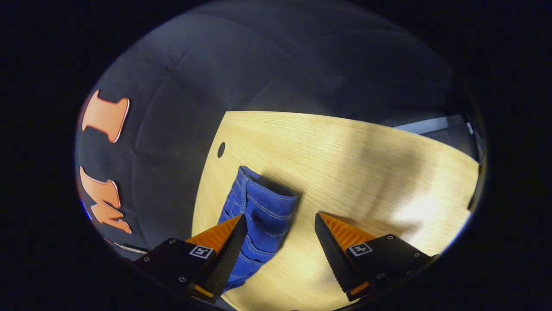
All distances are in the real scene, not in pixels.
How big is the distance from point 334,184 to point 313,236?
65 mm

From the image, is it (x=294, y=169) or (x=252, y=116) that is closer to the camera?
(x=294, y=169)

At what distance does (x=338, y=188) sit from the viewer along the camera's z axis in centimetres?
12.0

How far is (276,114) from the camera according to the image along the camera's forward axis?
21.9 cm

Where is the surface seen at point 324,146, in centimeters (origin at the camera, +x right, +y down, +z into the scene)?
(5.2, -1.5, 14.3)

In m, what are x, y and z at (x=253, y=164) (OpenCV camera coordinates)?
(-0.038, 0.010, 0.227)

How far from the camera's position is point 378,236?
0.243ft

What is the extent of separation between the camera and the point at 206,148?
52.3 cm

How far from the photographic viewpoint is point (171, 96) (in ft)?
1.08

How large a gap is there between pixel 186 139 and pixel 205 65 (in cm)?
32.6

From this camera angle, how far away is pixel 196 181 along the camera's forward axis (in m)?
0.54

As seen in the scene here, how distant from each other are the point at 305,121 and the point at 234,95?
44.7cm

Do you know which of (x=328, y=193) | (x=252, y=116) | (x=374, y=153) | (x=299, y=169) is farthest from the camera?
(x=252, y=116)

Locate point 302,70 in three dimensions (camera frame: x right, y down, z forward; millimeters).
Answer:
(75, -294, 321)

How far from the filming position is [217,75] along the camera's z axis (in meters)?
0.39

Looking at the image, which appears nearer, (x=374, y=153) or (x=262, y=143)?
(x=374, y=153)

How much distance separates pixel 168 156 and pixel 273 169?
1.537ft

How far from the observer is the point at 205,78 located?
0.38 m

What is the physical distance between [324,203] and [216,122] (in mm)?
527

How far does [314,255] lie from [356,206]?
0.247ft

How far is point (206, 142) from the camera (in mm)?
512

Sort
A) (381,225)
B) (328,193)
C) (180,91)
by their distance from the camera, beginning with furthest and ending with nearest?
(180,91) > (328,193) > (381,225)

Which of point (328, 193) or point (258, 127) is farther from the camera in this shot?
point (258, 127)
